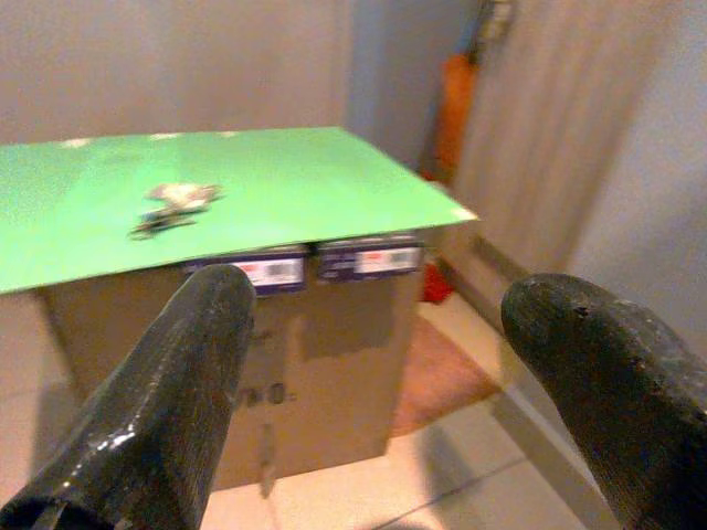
### Need depth of the spot at 396,292 from the camera. Measure in cm.
65.3 cm

### Need depth of the spot at 70,346 from the camera. Measure in cm.
54.8 cm

### Need depth of the spot at 523,305 from the camera. Measure in cm.
9.6 cm

### Need depth of the spot at 516,342 from the camera. Measure in cm.
10.0 cm

### Need depth of the spot at 572,91 from the camera. Measure in cm.
85.4 cm

